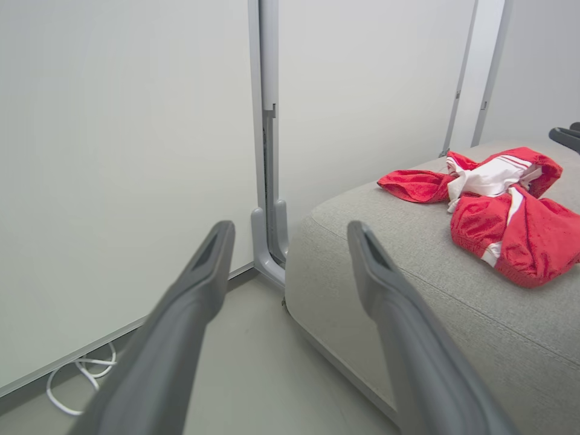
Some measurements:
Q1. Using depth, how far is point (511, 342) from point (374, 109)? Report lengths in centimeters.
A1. I'd say 84.4 cm.

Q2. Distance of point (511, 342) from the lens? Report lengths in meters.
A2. Around 0.301 m.

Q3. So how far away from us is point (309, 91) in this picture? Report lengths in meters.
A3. Looks like 0.767 m.

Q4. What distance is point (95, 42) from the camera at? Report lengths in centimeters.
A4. Its depth is about 44.7 cm.

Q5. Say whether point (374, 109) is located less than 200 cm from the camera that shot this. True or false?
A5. True

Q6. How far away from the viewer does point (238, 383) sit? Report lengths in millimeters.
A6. Looks like 618 mm.

